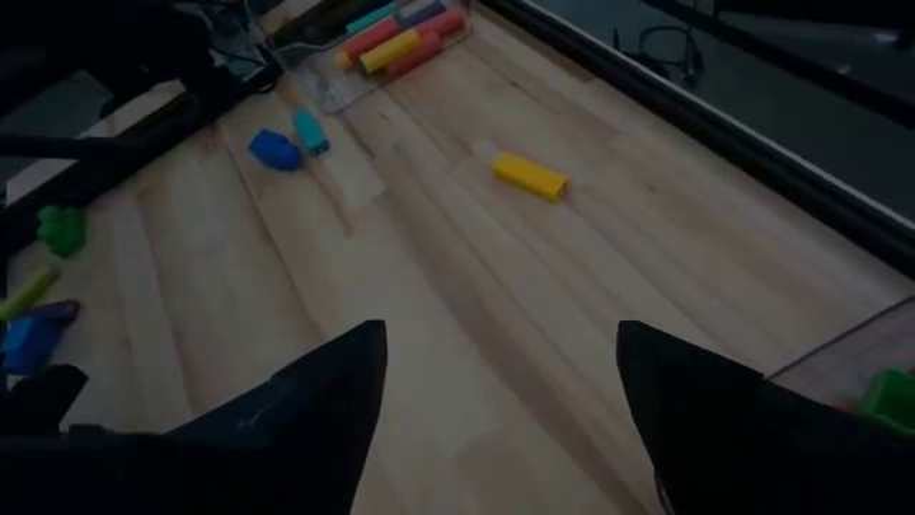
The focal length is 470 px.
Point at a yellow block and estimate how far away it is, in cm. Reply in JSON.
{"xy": [516, 170], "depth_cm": 44.9}
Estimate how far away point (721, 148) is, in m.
0.411
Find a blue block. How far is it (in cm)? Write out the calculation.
Location: (275, 150)
Opposite edges: (255, 136), (297, 167)
Size in the image = √((297 - 255)² + (167 - 136)²) = 52 px
True size ≈ 6.3 cm
Depth = focal length · true size / size in the image = 470 · 6.3 / 52 = 56.9 cm
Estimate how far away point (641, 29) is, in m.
1.710
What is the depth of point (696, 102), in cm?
43.2
